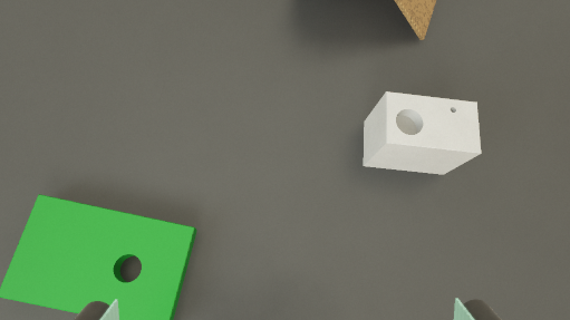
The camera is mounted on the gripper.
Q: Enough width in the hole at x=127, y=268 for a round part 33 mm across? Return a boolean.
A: false
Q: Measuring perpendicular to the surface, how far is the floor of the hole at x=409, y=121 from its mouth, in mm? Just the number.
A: 11
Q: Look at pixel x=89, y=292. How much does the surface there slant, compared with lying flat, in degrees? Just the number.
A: 0
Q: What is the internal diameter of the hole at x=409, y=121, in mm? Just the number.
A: 19
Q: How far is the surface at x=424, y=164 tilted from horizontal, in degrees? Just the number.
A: 90
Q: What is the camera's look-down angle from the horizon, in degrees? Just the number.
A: 72
